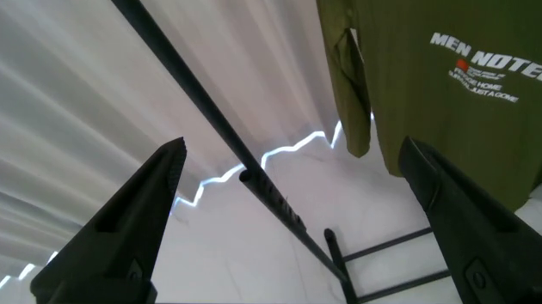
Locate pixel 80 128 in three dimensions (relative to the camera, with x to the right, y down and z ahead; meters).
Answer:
(-0.716, -0.089, 1.035)

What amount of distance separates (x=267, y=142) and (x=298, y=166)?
194mm

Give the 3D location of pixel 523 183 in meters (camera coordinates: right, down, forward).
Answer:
(0.382, 0.048, 0.420)

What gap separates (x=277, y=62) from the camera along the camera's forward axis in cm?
109.5

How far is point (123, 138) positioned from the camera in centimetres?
113.3

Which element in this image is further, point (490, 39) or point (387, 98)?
point (387, 98)

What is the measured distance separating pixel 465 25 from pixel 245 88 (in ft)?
2.932

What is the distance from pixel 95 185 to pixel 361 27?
129.9cm

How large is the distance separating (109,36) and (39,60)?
230 mm

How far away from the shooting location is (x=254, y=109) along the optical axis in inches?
48.74

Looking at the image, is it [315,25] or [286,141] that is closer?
[315,25]

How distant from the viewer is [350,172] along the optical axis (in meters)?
1.241

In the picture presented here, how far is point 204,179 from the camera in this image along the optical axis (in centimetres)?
149.9

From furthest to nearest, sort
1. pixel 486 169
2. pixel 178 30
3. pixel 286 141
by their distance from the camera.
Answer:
pixel 286 141
pixel 178 30
pixel 486 169

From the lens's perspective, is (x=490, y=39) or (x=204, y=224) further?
(x=204, y=224)

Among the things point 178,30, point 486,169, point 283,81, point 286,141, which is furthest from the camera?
point 286,141

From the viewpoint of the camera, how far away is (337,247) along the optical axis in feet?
3.472

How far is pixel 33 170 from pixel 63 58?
527mm

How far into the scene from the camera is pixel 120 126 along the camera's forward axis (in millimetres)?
1107

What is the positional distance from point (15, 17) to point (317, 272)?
1.245 m

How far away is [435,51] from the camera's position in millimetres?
376

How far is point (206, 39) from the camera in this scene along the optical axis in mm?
973

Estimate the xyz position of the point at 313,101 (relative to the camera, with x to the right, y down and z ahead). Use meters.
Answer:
(0.189, -0.224, 1.248)
